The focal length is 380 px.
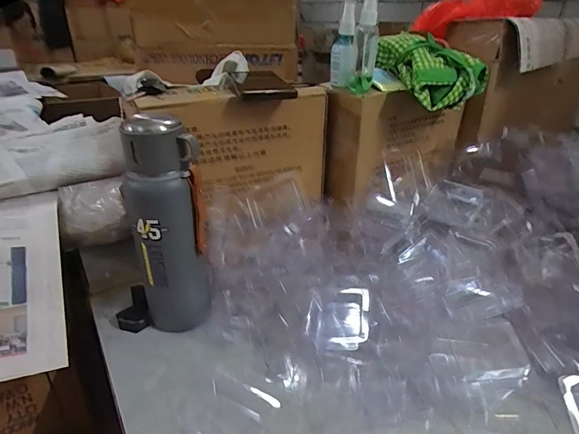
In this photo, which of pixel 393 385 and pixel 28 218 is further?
pixel 28 218

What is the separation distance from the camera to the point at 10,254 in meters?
0.463

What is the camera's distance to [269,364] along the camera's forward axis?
1.517 feet

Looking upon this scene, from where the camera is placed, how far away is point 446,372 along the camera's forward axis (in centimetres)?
42.5

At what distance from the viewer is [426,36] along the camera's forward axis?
63.4 cm

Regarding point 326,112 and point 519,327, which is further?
point 326,112

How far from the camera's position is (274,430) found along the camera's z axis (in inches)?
15.36

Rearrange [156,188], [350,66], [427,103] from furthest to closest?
[350,66] > [427,103] > [156,188]

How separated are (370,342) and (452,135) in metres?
0.464

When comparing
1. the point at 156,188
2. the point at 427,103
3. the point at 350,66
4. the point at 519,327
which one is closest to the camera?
the point at 156,188

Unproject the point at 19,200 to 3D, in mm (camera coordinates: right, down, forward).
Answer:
(-363, -22, 511)

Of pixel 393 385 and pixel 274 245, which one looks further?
pixel 274 245

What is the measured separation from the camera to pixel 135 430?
391 mm

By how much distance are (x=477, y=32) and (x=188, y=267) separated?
0.647m

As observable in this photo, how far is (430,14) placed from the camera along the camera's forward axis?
0.745 metres

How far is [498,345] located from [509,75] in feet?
1.601

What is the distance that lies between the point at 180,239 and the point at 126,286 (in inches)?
8.25

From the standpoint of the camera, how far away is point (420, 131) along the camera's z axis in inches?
26.12

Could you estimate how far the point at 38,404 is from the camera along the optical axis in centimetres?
62.1

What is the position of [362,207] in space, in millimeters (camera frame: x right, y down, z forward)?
(110, -14, 580)

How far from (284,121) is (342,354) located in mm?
344

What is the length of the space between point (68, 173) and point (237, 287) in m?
0.288

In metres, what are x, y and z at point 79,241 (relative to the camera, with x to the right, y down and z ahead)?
(-0.375, 0.044, 0.680)
